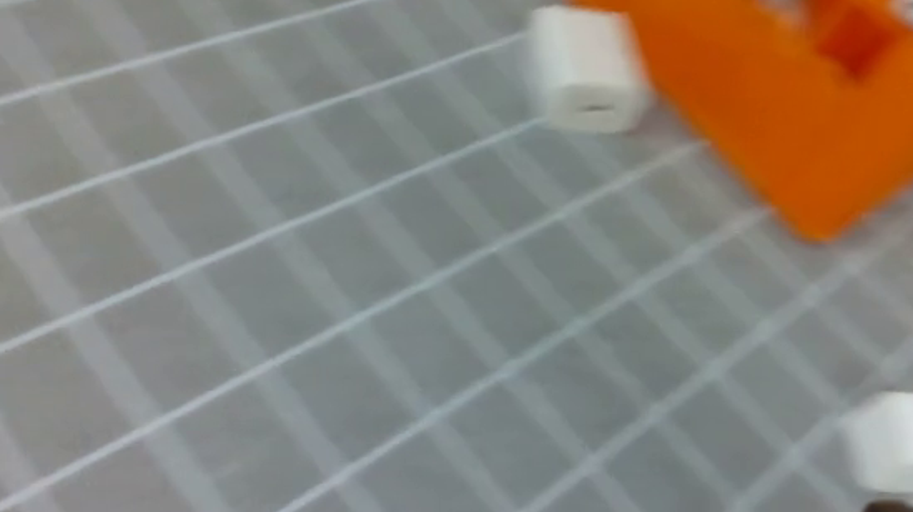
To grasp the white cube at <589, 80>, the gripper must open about 53 millimetres.
